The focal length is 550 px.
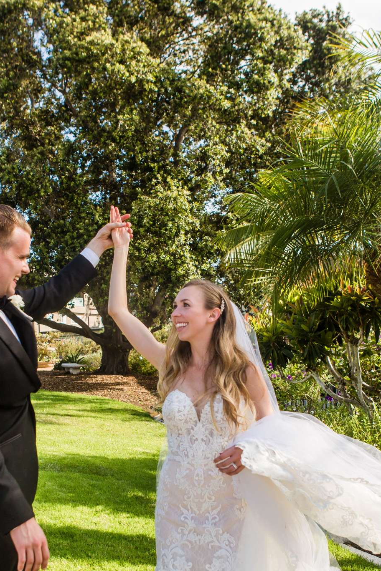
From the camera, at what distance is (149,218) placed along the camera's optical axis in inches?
579

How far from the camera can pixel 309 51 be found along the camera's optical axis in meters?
19.3

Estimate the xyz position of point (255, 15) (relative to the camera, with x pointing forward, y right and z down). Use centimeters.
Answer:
(1714, 184, -781)

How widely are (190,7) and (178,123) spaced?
3.96 meters

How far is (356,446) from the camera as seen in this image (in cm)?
307

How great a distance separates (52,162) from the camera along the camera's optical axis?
1614 centimetres

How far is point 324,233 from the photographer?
21.4 feet

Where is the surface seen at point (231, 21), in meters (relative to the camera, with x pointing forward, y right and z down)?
(17.20, 1.15, -7.68)

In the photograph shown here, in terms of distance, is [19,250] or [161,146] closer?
[19,250]

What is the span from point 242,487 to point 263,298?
557 cm

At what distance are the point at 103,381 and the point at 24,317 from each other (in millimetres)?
16587

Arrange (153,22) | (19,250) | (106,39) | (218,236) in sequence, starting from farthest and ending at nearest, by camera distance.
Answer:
(153,22)
(106,39)
(218,236)
(19,250)

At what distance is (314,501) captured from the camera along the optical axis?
247 centimetres

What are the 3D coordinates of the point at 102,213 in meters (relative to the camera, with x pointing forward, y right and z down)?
(15.83, -2.52, -2.01)

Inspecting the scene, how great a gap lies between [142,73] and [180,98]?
1218mm

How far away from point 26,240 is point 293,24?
1997cm

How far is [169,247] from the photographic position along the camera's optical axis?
14705 millimetres

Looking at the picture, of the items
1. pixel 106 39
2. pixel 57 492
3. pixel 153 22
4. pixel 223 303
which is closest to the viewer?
pixel 223 303

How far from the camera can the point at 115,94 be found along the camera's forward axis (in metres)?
15.5

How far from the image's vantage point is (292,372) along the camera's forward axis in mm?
11289

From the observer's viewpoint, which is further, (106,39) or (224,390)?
(106,39)

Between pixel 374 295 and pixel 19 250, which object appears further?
pixel 374 295

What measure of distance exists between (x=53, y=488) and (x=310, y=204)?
4769 mm
